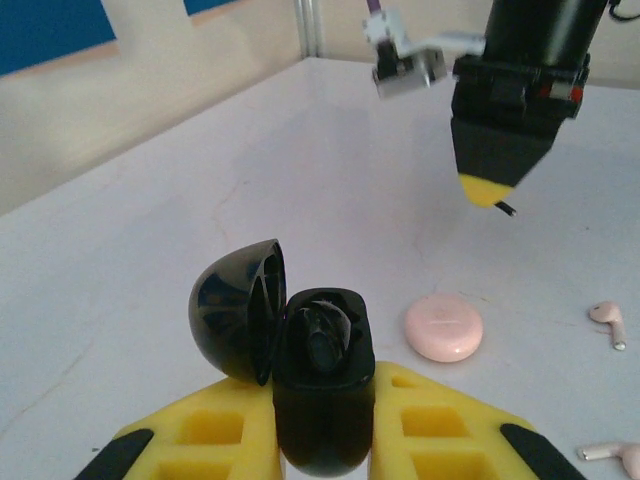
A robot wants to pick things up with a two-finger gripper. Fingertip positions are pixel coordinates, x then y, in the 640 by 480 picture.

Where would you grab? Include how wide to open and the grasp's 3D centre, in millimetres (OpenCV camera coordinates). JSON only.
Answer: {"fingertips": [[389, 323], [498, 343]], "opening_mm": 71, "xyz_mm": [81, 62, 262]}

